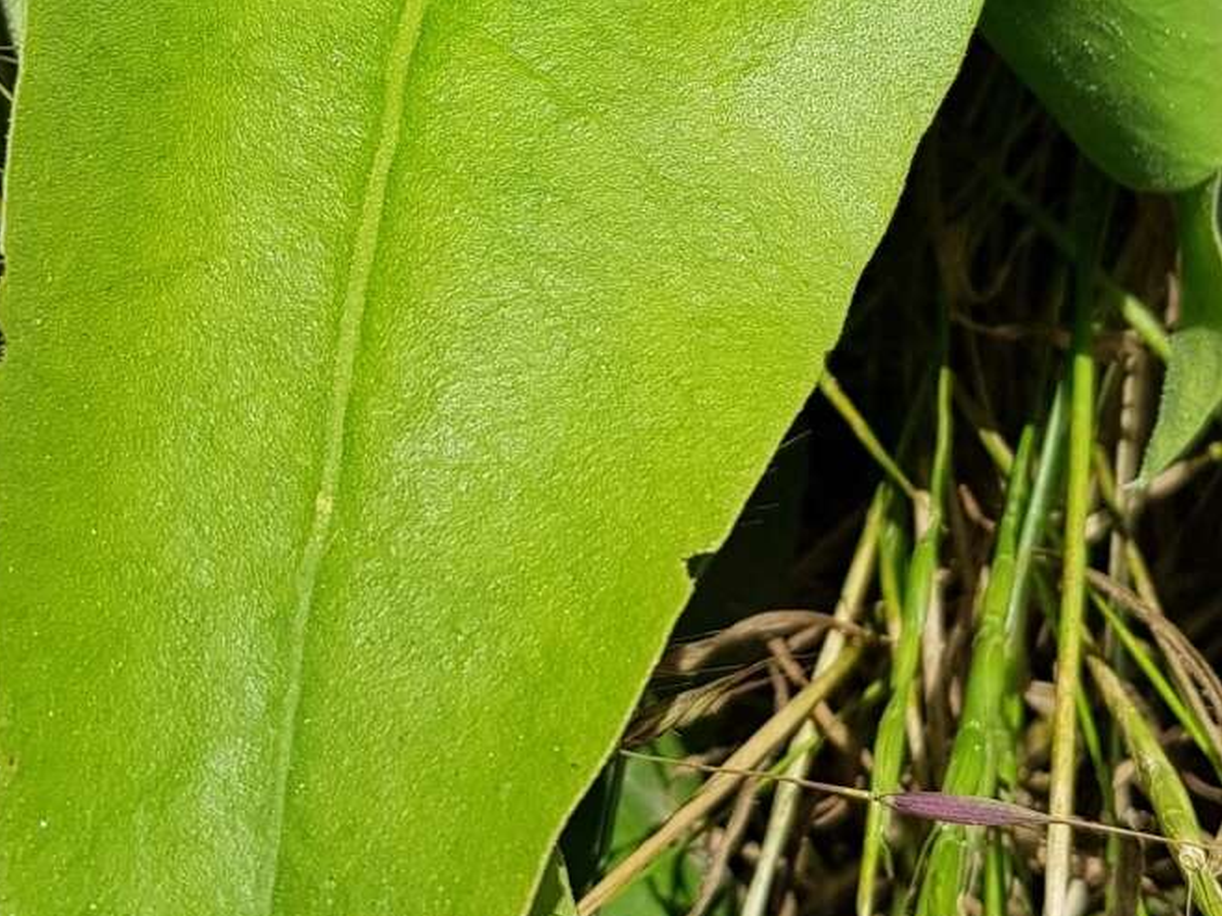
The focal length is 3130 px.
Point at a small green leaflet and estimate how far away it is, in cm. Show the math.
Pixel: (1195, 329)
Opposite edges: (1180, 458), (1215, 173)
Apparent size = sqrt((1215 - 1180)^2 + (458 - 173)^2) = 287 px
Actual size ≈ 2.5 cm
Distance from the camera = focal length * actual size / apparent size = 3130 * 2.5 / 287 = 27.3 cm
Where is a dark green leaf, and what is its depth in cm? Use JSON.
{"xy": [458, 56], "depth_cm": 22.5}
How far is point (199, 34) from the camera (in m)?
0.225
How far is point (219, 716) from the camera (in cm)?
21.2
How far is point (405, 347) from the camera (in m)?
0.218
